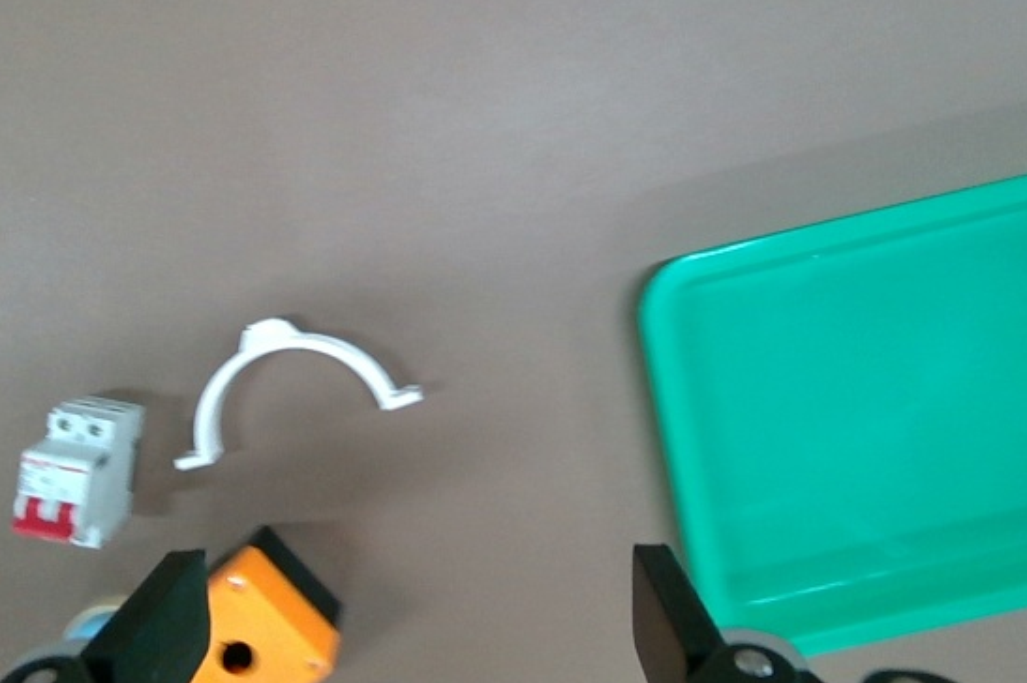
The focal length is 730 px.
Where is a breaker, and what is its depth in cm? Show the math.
Location: (77, 475)
Edge pixels: (66, 542), (88, 399)
Apparent size = sqrt((88 - 66)**2 + (542 - 399)**2) = 145 px
Actual size ~ 8.0 cm
Depth = focal length * actual size / apparent size = 730 * 8.0 / 145 = 40.3 cm
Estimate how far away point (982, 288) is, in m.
0.45
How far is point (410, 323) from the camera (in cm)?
44.6
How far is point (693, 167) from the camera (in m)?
0.44
